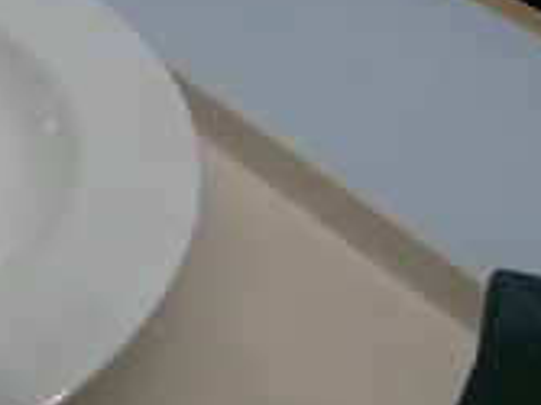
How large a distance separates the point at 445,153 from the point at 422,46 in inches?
3.41

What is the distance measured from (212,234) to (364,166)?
0.260 ft

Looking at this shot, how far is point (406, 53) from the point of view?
0.35 meters

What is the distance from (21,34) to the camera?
0.20m

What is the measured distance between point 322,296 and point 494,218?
0.09 m

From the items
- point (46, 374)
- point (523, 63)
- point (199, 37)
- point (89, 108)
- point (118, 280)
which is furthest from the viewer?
point (523, 63)

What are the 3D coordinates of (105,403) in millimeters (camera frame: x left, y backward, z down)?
(38, -154, 46)

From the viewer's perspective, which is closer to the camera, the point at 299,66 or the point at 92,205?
the point at 92,205

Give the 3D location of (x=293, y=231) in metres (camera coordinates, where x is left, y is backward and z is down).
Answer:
(-0.006, -0.221, 0.009)

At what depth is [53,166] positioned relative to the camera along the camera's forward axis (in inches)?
7.12

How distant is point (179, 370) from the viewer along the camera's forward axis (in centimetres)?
16.9

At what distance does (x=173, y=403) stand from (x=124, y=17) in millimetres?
183

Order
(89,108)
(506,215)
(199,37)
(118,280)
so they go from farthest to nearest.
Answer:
(199,37) > (506,215) > (89,108) > (118,280)

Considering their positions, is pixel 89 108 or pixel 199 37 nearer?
pixel 89 108

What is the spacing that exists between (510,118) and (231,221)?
168mm

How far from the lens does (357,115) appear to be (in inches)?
11.49

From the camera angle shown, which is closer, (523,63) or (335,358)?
(335,358)

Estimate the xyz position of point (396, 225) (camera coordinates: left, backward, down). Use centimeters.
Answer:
(-3.7, -22.1, 0.7)

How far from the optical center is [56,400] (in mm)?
117

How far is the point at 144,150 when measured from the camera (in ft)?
0.58

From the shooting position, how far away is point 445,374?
198 millimetres

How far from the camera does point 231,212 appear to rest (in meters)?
0.22

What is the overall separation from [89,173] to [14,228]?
0.088 feet
